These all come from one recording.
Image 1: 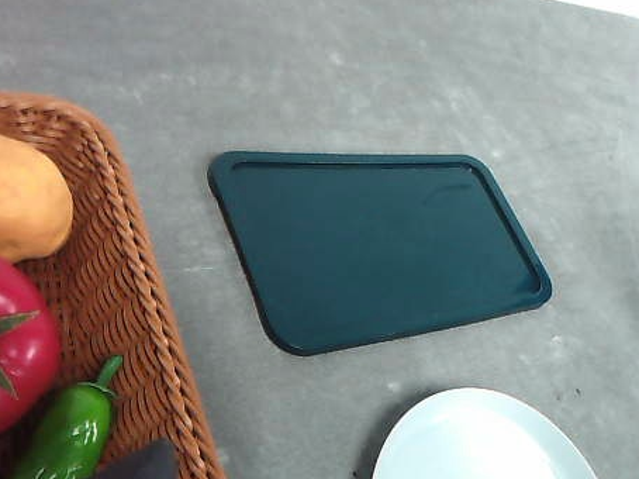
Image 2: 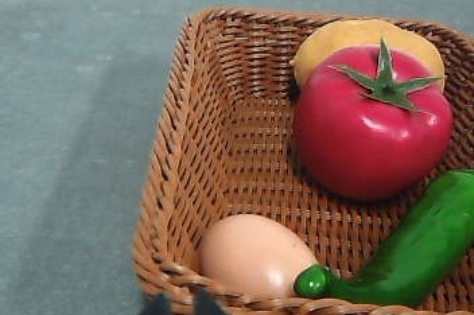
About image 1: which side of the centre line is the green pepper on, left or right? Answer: Left
